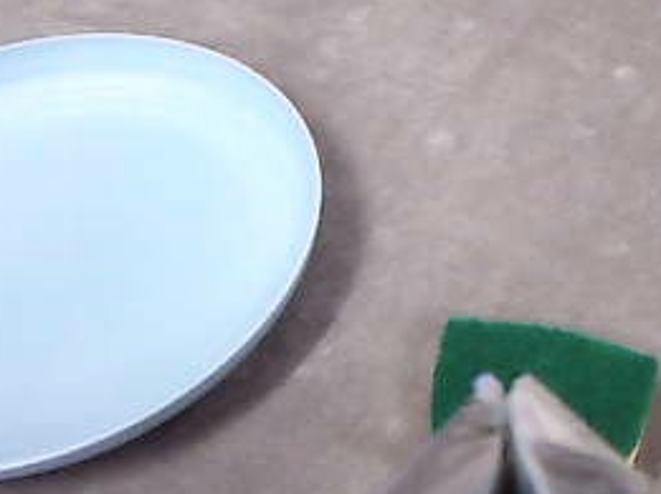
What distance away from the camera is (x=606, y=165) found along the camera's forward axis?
43.2 centimetres

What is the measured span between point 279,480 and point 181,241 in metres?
0.104

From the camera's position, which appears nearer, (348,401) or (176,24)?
(348,401)

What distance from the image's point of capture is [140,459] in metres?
0.380

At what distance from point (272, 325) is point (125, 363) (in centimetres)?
5.1

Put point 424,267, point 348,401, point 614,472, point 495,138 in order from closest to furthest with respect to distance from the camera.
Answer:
point 614,472 < point 348,401 < point 424,267 < point 495,138

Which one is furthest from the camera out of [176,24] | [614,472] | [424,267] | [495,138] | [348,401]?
[176,24]

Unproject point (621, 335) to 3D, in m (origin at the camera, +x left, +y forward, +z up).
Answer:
(-0.099, 0.381, -0.031)

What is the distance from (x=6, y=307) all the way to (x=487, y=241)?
0.555ft

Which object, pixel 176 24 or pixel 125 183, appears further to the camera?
pixel 176 24

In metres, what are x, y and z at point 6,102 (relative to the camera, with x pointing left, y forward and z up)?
(0.129, 0.485, 0.059)

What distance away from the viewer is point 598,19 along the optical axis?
1.603 ft

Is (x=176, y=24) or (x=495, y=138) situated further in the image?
(x=176, y=24)

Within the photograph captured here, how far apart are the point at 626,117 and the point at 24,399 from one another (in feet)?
0.801

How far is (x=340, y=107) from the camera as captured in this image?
47.4cm

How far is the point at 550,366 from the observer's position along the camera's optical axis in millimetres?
335

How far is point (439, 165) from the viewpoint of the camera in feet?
1.460

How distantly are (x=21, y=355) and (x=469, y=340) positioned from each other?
156mm

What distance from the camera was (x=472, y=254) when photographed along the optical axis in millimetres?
414

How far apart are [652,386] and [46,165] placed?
25.3 cm

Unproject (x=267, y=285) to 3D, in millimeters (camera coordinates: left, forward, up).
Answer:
(21, 404, -13)

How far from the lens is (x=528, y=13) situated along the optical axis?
498mm

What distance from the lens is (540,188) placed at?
42.9 cm
